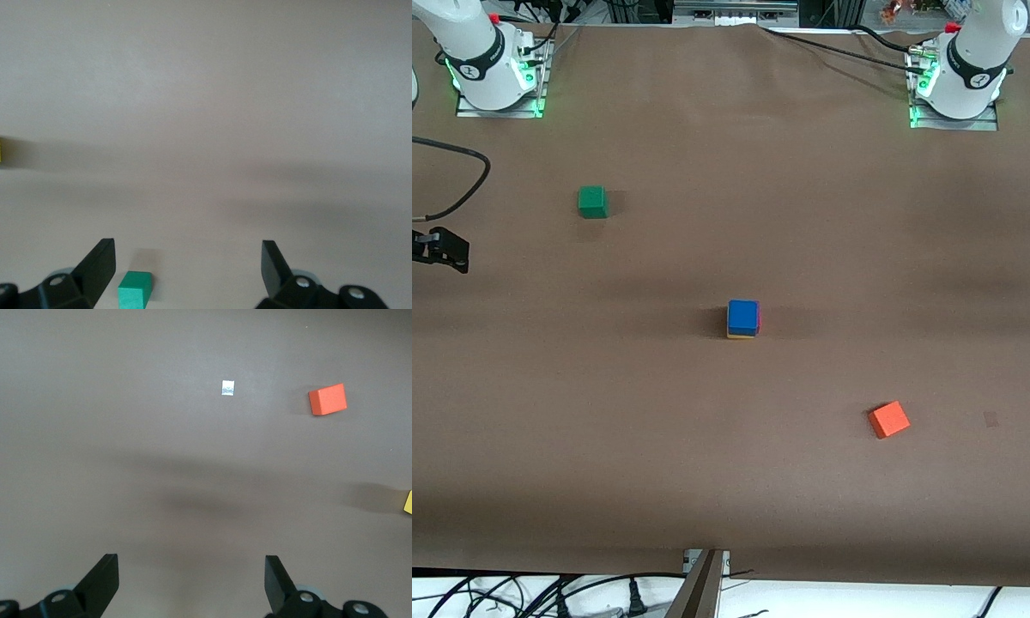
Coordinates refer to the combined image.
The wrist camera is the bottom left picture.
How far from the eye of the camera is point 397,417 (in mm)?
521

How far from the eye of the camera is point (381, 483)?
1.809 feet

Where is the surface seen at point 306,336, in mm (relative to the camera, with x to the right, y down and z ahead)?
(195, -258, 491)

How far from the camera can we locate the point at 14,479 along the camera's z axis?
22.31 inches

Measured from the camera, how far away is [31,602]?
2.083 feet

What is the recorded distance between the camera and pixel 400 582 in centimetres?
60.1

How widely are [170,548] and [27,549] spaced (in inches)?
13.88

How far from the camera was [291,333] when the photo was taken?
491 millimetres

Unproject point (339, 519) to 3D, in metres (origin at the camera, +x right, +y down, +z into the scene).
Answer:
(0.302, 0.123, 0.571)

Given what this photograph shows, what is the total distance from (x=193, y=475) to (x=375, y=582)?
0.516 m

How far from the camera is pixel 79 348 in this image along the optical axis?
50.5 centimetres

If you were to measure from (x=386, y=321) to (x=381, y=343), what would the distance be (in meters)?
0.038

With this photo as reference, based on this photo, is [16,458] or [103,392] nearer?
[103,392]

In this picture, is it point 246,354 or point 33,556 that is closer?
point 246,354

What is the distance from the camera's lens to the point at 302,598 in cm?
10.3

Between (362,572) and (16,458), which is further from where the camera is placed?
(362,572)

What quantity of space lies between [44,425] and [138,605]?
0.487m
